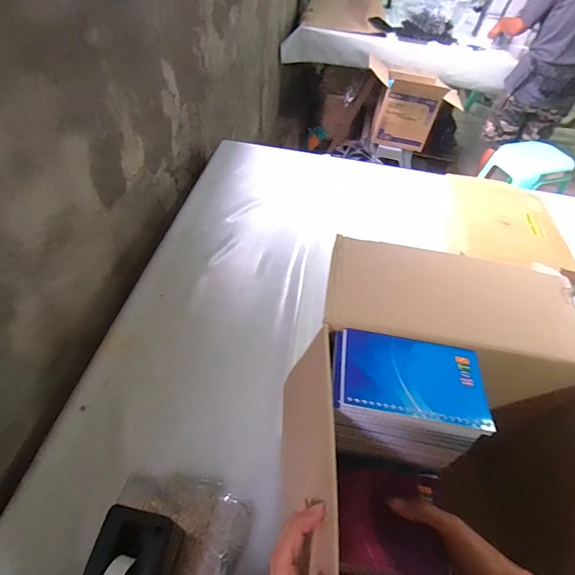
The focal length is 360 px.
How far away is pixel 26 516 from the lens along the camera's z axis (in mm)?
445

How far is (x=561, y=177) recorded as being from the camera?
1.54 metres

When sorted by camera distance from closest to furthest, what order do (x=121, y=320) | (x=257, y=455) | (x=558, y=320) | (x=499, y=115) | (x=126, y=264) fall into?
(x=558, y=320) → (x=257, y=455) → (x=121, y=320) → (x=126, y=264) → (x=499, y=115)

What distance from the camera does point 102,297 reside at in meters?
0.73

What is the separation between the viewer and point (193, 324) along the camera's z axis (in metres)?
0.68

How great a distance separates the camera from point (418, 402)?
0.32m

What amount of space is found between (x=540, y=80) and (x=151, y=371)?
206.8cm

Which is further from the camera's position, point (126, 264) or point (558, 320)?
point (126, 264)

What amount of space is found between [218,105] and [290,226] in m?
0.65

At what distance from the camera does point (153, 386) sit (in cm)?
59.3

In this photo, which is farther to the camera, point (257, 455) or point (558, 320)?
point (257, 455)

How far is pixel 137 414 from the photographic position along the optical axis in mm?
556

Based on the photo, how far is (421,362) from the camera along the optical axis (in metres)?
0.35

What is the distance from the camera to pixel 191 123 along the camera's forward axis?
1.05 meters

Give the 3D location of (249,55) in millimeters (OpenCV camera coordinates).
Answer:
(-156, -943, 1467)

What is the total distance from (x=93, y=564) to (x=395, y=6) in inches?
113.99

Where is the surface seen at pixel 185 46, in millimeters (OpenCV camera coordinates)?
(-268, -633, 949)

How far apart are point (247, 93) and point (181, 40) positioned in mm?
644

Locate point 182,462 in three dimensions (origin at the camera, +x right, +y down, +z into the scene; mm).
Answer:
(-151, 253, 520)

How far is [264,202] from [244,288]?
0.32m

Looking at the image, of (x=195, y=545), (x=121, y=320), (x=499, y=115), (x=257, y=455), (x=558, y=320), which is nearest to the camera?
(x=558, y=320)

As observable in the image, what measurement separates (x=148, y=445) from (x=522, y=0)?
101.24 inches
